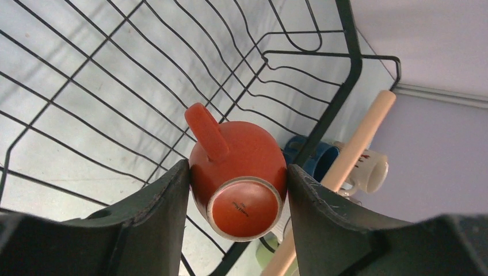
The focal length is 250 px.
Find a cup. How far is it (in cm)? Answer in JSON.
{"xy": [237, 165], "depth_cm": 12.0}
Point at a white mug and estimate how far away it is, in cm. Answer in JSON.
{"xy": [366, 176], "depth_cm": 50.0}
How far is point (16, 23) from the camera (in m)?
0.207
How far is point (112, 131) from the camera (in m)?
0.281
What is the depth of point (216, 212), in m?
0.119
